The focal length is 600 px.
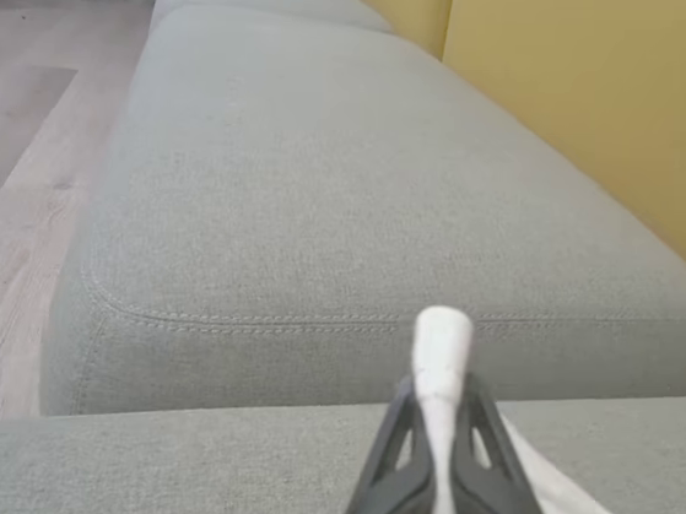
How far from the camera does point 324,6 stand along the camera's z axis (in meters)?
1.592

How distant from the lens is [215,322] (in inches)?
15.68

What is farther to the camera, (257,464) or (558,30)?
(558,30)

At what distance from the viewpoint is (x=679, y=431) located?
0.278 m

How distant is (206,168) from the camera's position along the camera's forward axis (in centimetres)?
54.4

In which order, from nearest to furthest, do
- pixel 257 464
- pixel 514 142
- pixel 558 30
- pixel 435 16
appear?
1. pixel 257 464
2. pixel 514 142
3. pixel 558 30
4. pixel 435 16

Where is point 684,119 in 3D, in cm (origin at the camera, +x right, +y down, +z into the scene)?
(37.9, -15.6, 64.2)

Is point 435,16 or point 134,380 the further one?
point 435,16

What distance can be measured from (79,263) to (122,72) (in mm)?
1842

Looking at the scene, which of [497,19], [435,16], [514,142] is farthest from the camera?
[435,16]

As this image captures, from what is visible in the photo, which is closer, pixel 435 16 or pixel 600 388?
pixel 600 388

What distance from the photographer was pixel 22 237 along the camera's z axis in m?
1.133

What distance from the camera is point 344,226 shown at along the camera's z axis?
477 millimetres

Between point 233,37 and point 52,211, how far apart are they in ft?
1.627

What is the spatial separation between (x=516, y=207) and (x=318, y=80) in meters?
0.387

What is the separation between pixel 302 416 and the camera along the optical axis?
275 mm

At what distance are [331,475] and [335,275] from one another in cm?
21.0

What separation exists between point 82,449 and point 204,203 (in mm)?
274

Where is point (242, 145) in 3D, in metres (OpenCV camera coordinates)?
(-0.089, -0.100, 0.591)

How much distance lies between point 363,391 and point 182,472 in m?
0.193

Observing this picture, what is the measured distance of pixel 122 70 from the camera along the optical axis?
2.151 meters

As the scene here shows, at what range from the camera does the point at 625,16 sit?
2.515 ft

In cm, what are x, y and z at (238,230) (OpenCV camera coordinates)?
(-7.4, -1.8, 46.0)
